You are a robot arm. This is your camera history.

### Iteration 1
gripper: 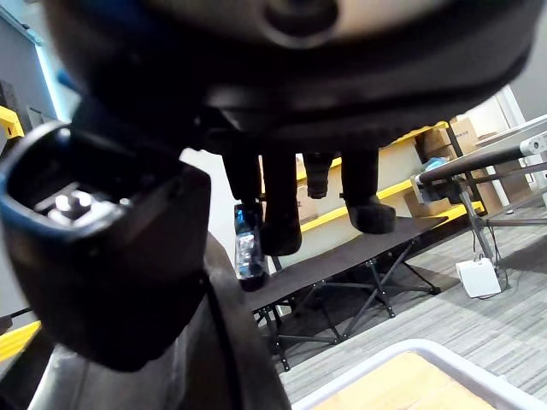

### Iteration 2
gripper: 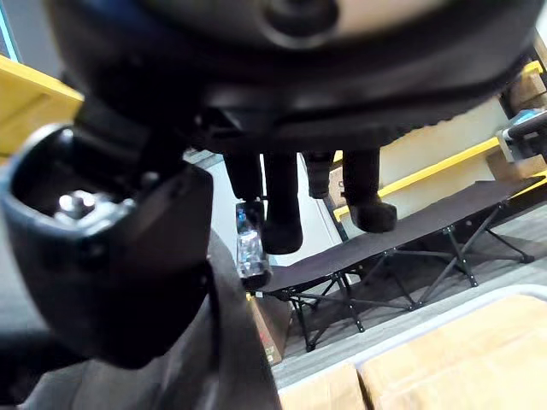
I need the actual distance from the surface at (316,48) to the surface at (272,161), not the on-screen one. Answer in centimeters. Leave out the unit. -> 6.6
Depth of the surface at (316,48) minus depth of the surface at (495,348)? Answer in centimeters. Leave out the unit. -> -21.0
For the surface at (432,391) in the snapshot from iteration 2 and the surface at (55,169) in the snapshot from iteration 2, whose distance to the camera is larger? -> surface at (432,391) in the snapshot from iteration 2
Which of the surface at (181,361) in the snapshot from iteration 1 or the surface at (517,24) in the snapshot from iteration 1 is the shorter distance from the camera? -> surface at (517,24) in the snapshot from iteration 1
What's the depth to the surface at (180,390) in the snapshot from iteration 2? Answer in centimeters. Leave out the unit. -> 6.9
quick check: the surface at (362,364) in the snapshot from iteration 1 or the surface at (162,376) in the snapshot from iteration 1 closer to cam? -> surface at (162,376) in the snapshot from iteration 1
